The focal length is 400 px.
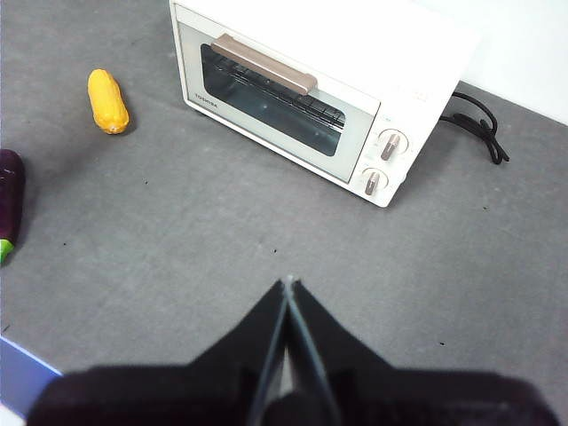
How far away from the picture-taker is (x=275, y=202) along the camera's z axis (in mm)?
601

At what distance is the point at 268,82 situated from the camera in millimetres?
535

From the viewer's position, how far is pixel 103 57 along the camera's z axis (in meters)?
0.717

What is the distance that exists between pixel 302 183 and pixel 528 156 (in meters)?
0.422

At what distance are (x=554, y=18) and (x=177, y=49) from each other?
0.607 meters

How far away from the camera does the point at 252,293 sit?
52.2 centimetres

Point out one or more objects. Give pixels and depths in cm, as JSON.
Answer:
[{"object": "corn", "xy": [107, 100], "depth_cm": 61.6}, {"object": "eggplant", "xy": [11, 200], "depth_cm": 51.7}, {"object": "table", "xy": [195, 240], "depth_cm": 55.1}]

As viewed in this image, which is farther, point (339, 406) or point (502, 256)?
point (502, 256)

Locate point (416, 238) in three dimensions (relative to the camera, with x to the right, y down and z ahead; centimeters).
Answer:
(18.7, 4.0, 59.9)

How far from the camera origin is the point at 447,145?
0.710 m

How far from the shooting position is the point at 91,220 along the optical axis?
1.792 feet

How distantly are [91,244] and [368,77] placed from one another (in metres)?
0.408

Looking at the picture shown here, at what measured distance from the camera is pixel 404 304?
0.540m

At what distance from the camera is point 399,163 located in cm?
50.5

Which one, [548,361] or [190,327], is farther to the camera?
[548,361]

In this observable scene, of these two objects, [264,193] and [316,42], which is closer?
[316,42]

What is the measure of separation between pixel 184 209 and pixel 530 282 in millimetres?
511

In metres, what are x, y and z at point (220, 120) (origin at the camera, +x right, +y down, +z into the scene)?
(-0.114, -0.148, 0.646)
